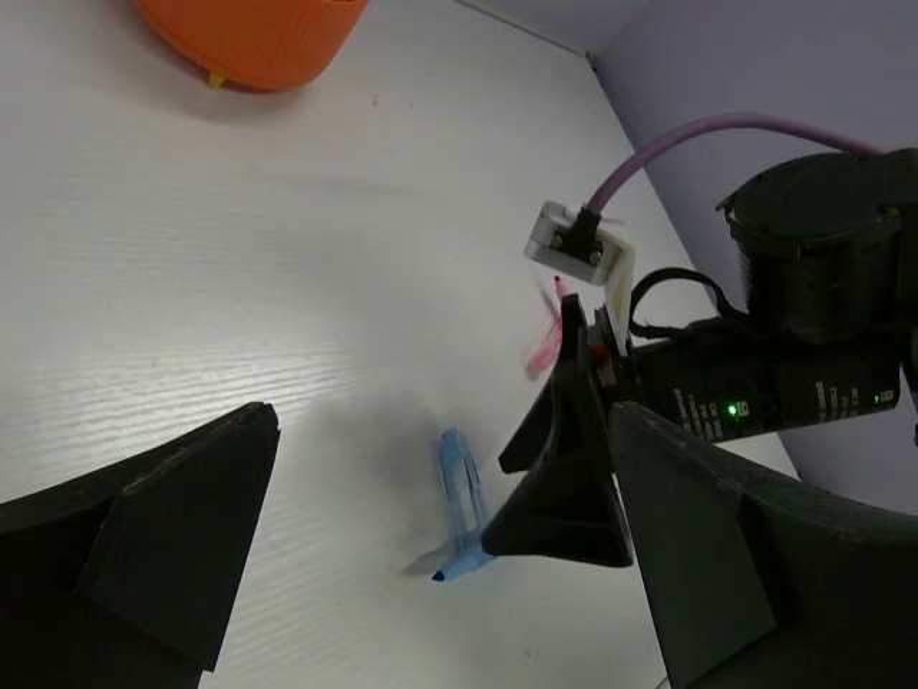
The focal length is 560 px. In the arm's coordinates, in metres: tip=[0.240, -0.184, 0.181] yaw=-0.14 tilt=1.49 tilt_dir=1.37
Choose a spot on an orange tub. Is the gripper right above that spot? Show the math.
Orange tub: at (260, 43)
Going straight down, the gripper lands at: (237, 549)
Error right in the image ≈ -0.066 m (as if seen from straight overhead; perspective puts the point's pixel right of the landing spot)
Error up in the image ≈ 0.283 m
Image right, in the arm's axes = (cos(yaw), sin(yaw)) = (cos(-0.14), sin(-0.14)) = (0.990, -0.140)
Image up, in the arm's axes = (-sin(yaw), cos(yaw)) = (0.140, 0.990)
Move = error right × image right + error up × image up = -0.066 × (0.990, -0.140) + 0.283 × (0.140, 0.990) = (-0.026, 0.289) m
Goal = tip + move = (0.240, -0.184) + (-0.026, 0.289) = (0.214, 0.105) m
Length of the move = √((-0.026)² + 0.289²) = 0.290 m
Lined up (within 0.02 m)? 0.290 ≥ 0.02, so no
